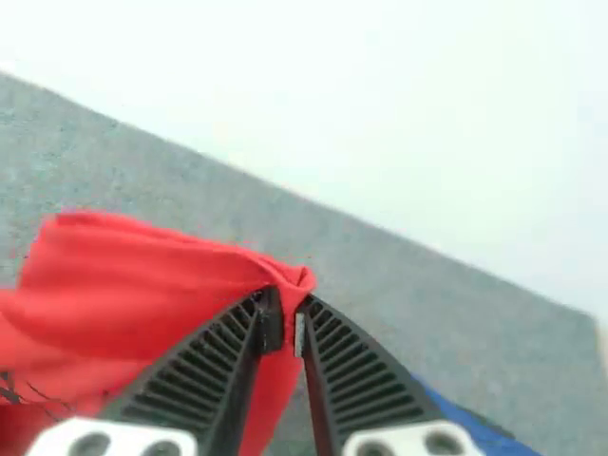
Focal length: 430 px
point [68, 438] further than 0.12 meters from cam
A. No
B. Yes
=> A
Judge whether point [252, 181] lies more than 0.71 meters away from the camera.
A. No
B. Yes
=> A
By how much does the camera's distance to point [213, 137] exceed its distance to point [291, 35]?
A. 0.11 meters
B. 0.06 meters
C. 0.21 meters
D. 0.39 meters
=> A
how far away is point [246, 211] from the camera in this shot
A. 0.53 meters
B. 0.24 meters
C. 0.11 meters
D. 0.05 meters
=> A
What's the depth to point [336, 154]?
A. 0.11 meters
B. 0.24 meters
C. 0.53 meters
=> C
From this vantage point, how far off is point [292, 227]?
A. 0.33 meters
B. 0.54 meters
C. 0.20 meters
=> B
